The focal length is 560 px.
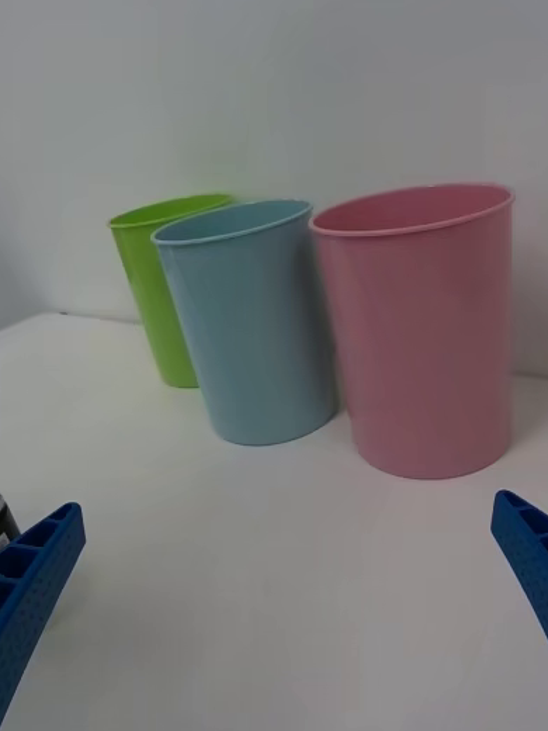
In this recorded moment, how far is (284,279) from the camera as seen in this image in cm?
51.6

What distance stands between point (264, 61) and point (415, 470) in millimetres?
484

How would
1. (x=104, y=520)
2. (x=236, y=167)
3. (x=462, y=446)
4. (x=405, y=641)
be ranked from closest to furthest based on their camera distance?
(x=405, y=641)
(x=462, y=446)
(x=104, y=520)
(x=236, y=167)

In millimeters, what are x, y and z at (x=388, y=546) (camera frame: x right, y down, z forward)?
(88, 138, 422)

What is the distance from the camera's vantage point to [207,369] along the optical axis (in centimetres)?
57.0

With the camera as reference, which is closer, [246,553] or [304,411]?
[246,553]

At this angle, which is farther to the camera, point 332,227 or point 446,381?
point 332,227

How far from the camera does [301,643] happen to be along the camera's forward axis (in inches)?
14.23

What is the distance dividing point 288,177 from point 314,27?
0.167 metres

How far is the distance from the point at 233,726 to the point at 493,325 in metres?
0.328

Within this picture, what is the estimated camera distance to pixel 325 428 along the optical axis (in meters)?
0.589

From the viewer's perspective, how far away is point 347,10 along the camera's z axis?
546 millimetres

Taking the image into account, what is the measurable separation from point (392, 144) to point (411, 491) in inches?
14.29

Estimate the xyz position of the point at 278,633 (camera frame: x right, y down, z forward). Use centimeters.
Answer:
(0.3, 18.0, 37.1)

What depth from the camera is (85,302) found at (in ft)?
3.642

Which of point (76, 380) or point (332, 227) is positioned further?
point (76, 380)

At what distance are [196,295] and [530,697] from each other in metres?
0.396

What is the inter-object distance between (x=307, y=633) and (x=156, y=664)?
102 millimetres

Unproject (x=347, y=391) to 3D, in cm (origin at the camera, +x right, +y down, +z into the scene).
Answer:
(6.7, 2.4, 50.4)

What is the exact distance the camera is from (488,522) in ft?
1.387

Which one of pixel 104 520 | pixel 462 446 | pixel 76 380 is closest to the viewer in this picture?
pixel 462 446

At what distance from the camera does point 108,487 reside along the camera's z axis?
568 mm

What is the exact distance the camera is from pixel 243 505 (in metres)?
0.500
